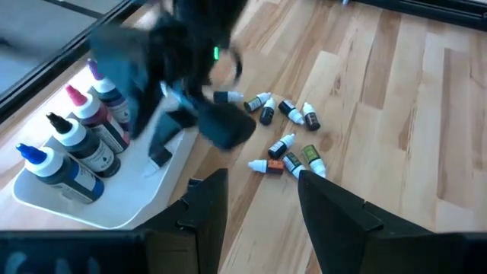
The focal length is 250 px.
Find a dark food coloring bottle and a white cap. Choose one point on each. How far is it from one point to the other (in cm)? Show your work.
Dark food coloring bottle: at (84, 144), depth ≈ 27.2 cm
White cap: at (70, 139), depth ≈ 26.1 cm
Gap in the image plane ≈ 1.0 cm
Depth gap = 27.2 - 26.1 = 1.1 cm
Straight-line distance = √(gap in the image plane² + depth gap²) = √(1.0² + 1.1²) = 1.5 cm
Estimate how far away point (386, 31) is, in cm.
52.4
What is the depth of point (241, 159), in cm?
35.7
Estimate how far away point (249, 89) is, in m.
0.429
